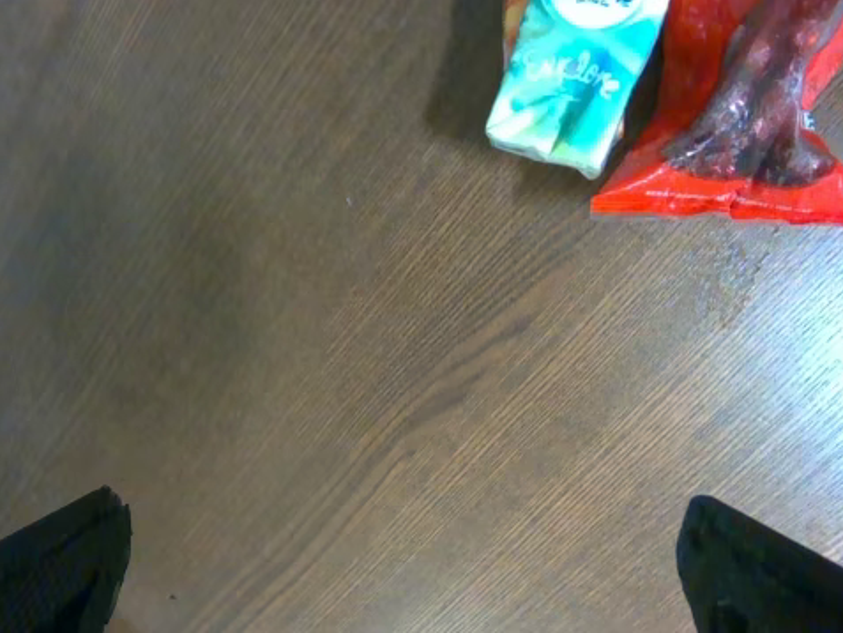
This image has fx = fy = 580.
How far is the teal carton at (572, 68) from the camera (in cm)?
23.9
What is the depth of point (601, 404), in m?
0.295
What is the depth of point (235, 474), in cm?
34.6
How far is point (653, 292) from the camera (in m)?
0.284
